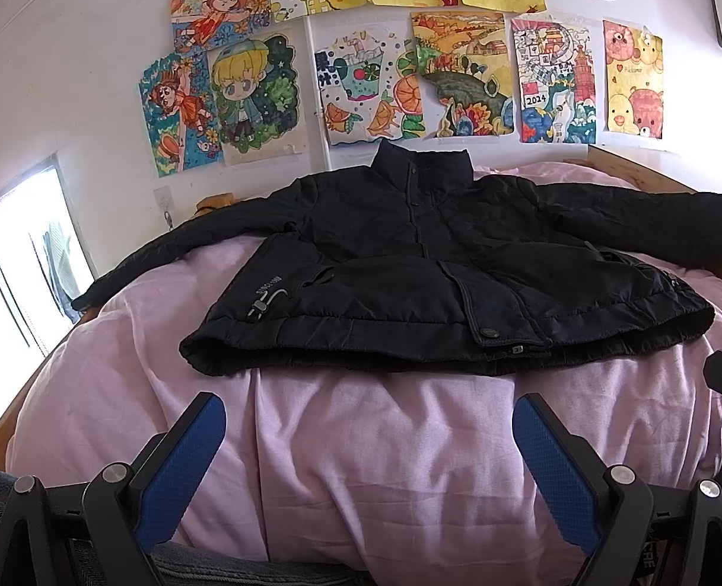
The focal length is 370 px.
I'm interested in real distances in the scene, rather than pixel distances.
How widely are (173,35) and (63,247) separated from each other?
39.04 inches

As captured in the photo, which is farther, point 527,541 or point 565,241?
point 565,241

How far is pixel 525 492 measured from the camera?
0.18 m

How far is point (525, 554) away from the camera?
0.536 feet

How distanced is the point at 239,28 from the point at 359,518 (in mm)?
1030

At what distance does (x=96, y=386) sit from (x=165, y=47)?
3.167ft

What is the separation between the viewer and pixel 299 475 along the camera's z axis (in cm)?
21.2

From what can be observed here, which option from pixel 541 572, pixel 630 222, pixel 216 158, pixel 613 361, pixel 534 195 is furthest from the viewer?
pixel 216 158

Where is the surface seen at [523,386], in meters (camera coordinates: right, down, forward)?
(0.119, 0.068, 0.242)

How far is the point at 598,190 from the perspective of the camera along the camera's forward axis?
58.5 cm

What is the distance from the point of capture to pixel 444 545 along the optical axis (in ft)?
0.58

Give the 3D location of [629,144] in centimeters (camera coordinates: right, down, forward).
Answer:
(83.8, -46.9, 84.3)

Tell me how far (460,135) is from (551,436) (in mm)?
960

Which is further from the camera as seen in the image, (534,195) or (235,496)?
(534,195)

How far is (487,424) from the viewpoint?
0.22m

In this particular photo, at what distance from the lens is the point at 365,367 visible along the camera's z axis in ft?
0.88

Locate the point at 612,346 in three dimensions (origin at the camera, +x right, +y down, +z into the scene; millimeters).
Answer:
(211, 45, 251)

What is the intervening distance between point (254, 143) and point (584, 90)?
95.6 centimetres

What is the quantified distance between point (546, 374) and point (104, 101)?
129.4 cm

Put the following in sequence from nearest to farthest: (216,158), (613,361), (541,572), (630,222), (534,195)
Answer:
(541,572)
(613,361)
(630,222)
(534,195)
(216,158)

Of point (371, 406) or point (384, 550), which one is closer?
point (384, 550)

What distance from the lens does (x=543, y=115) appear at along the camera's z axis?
83.6 centimetres

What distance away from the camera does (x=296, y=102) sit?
2.827 ft
